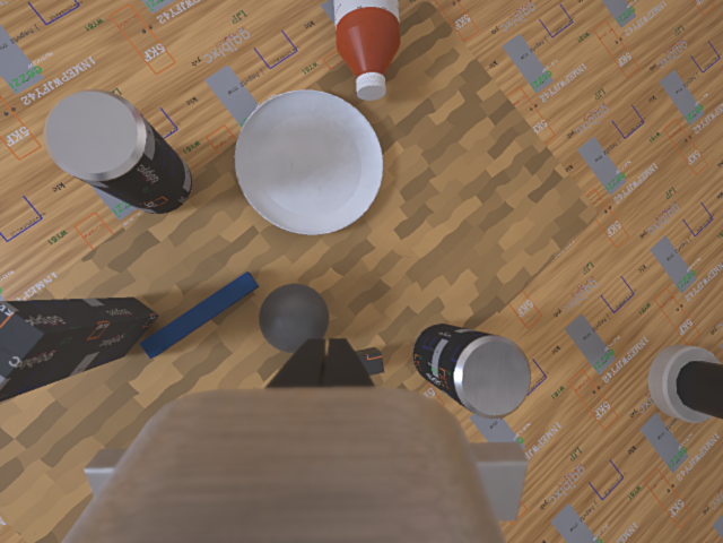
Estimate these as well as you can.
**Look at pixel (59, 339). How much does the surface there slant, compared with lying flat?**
approx. 90 deg

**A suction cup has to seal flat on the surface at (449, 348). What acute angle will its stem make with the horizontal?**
approx. 0 deg

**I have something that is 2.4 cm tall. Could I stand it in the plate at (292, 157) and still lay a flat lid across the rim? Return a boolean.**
false

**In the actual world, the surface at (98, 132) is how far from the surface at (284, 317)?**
approx. 19.1 cm

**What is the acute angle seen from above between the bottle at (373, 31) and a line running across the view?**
approx. 87 deg

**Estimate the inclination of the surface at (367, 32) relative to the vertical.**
approx. 56 deg

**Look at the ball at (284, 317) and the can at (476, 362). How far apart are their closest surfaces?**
approx. 9.9 cm

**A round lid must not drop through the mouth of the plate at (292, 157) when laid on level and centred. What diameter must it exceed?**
approx. 15.2 cm

